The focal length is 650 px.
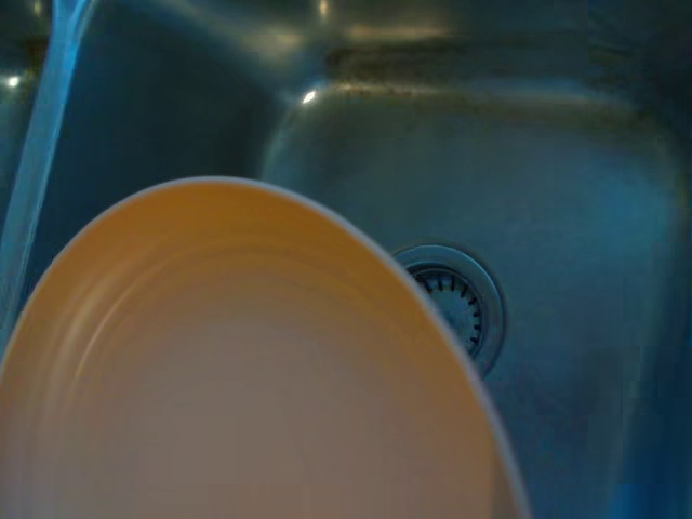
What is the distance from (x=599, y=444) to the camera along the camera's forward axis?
1.323 feet

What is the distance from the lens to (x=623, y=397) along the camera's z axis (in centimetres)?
40.0
